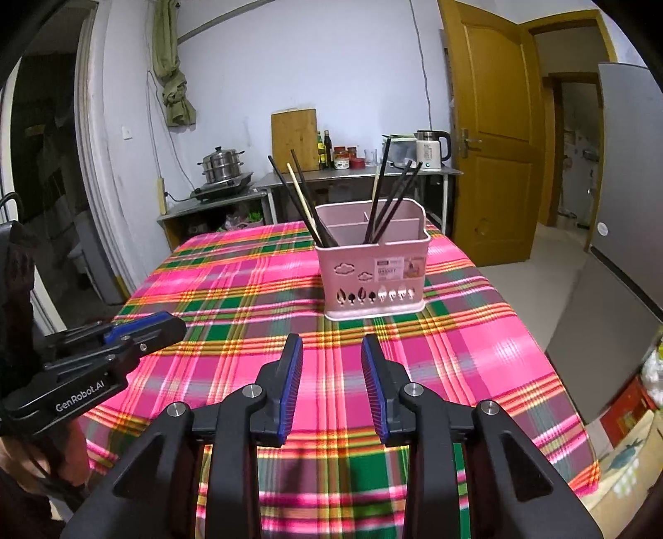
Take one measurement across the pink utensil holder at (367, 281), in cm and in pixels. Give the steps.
Actual size ≈ 13.9 cm
Edges: (319, 263), (426, 254)
Size in pixels = √((426 - 319)² + (263 - 254)²) = 107 px
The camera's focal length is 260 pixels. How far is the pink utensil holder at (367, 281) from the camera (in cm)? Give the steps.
Depth = focal length × actual size / size in pixels = 260 × 13.9 / 107 = 33.8 cm
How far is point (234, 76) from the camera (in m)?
1.283
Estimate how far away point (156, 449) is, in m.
0.049
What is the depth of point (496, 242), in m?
1.587
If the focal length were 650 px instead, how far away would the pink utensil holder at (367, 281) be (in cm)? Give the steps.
Depth = focal length × actual size / size in pixels = 650 × 13.9 / 107 = 84.4 cm
